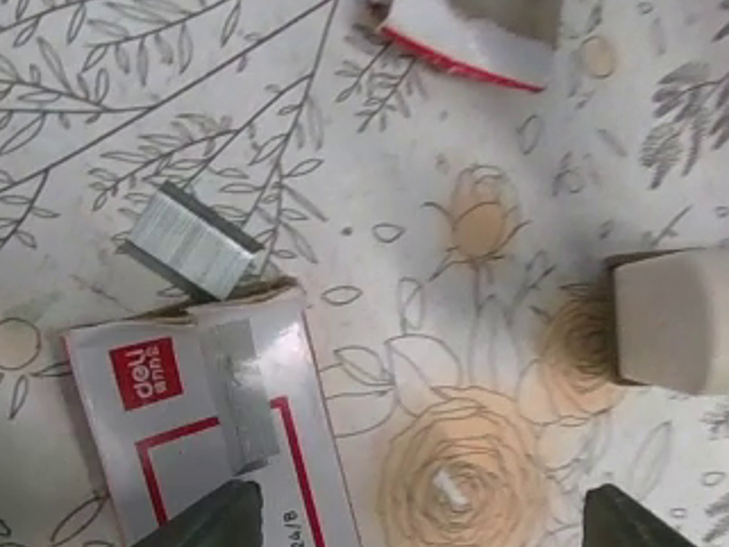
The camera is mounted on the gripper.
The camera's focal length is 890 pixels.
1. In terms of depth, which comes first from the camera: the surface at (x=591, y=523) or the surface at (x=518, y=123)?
Should be the surface at (x=591, y=523).
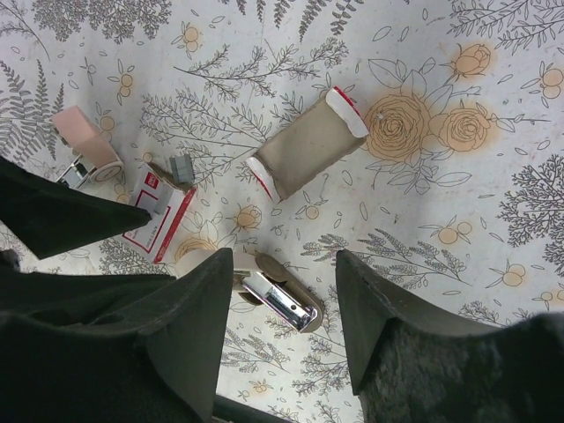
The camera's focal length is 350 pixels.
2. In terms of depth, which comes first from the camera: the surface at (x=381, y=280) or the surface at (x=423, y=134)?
Should be the surface at (x=381, y=280).
